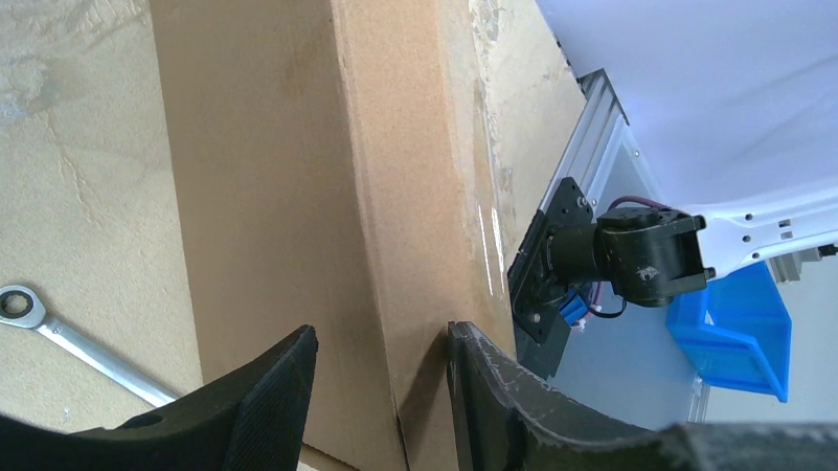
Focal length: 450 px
The remaining forward travel before the fingers are even with the box at (353, 222) is 1.7 centimetres.
Ignoring sideways offset, the small ratchet wrench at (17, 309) is ahead of the fingertips along the approach axis by 4.3 centimetres.
The arm's lateral step to align the jaws with the box at (353, 222) is 0.9 centimetres left.
Horizontally, the small ratchet wrench is offset from the gripper to the left.
